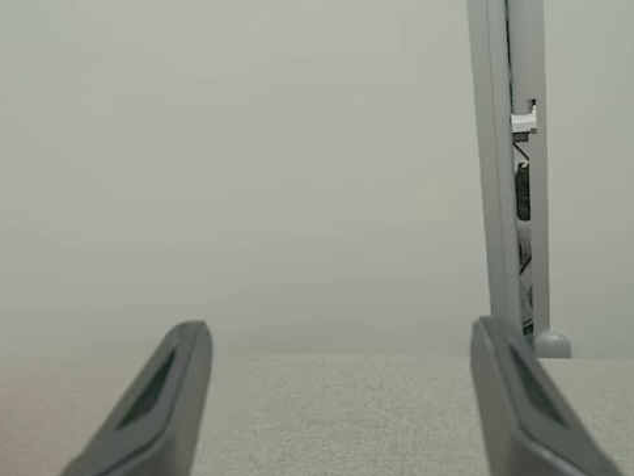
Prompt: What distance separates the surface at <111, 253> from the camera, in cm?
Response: 86.1 centimetres

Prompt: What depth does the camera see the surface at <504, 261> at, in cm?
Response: 71.1 centimetres

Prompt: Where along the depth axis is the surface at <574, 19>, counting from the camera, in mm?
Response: 613 millimetres

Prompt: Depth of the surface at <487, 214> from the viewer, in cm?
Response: 69.7 centimetres

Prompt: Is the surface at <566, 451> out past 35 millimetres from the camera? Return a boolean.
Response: True

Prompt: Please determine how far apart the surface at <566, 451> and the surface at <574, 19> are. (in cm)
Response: 62.1 centimetres

